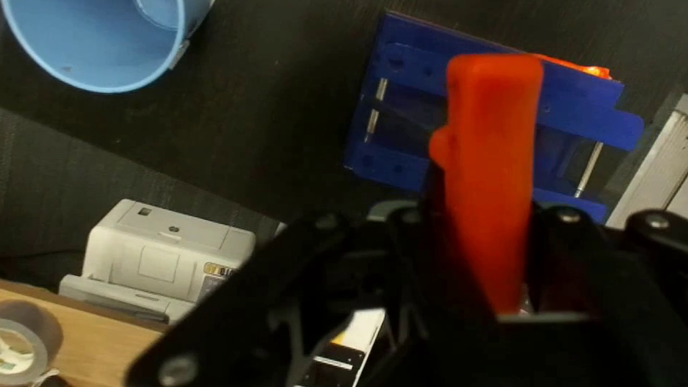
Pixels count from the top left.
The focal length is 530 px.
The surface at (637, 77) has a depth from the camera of 17.0 inches.
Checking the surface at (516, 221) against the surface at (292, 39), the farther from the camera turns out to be the surface at (292, 39).
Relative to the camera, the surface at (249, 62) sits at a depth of 17.8 inches.
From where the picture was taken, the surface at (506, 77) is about 4.8 inches away.
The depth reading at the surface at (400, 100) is 16.3 inches.
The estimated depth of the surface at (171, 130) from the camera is 18.8 inches.
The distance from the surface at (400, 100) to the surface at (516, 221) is 11.4 inches.
